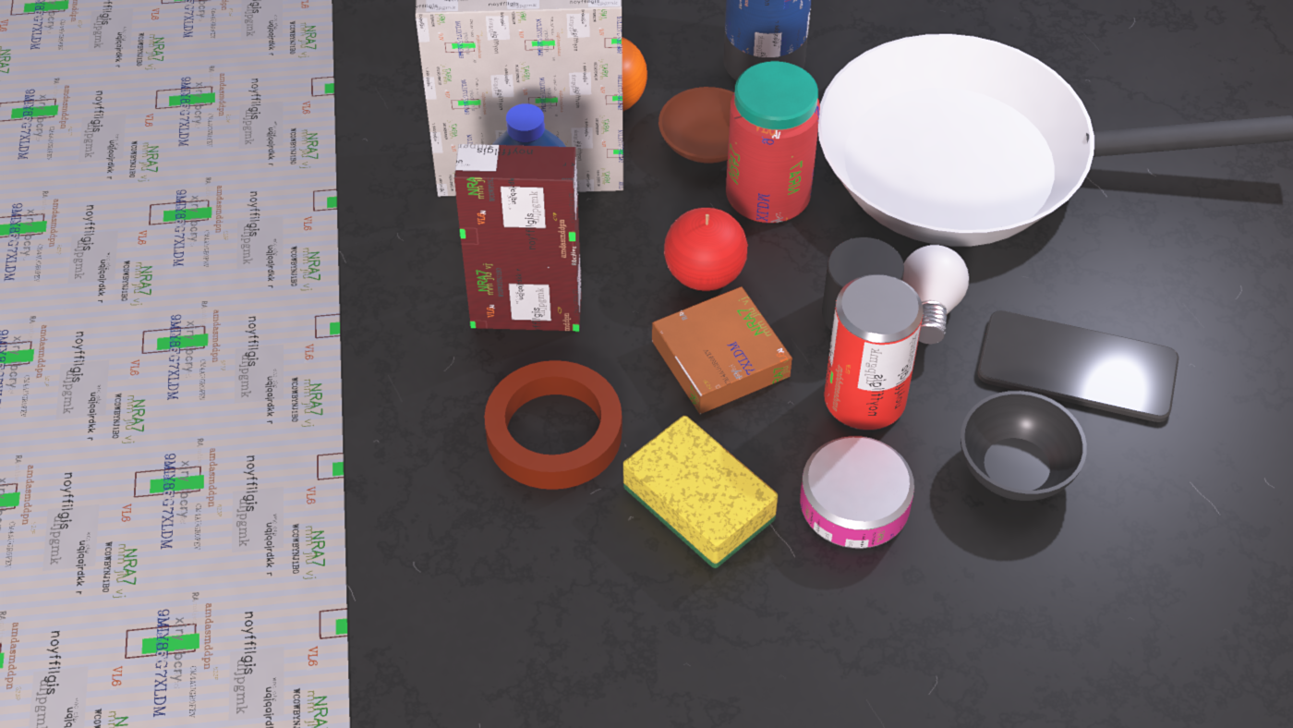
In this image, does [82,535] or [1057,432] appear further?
[82,535]

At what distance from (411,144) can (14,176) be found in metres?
1.315

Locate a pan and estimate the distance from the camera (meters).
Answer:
(979, 138), 1.703 meters

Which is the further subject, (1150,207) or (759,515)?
(1150,207)

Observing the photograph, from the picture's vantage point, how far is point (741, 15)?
1.686 m

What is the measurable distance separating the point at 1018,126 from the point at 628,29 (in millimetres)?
376

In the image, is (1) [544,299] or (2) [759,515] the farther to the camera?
(1) [544,299]

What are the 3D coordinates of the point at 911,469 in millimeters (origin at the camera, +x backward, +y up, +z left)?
(-1490, -83, -208)

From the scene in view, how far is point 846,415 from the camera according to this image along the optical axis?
1500mm

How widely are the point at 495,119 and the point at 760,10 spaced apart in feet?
0.863

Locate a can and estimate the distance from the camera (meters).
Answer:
(872, 351), 1.427 meters

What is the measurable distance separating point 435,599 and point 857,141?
22.96 inches

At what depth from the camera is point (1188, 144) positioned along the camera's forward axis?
64.37 inches

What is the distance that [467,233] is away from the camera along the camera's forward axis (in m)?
1.478

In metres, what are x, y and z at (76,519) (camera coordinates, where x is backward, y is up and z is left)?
(-2.436, -0.200, 0.733)

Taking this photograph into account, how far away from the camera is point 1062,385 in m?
1.530

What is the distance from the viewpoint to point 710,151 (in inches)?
66.58

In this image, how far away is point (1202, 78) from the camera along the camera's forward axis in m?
1.755

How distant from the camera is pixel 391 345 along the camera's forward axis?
1563 millimetres
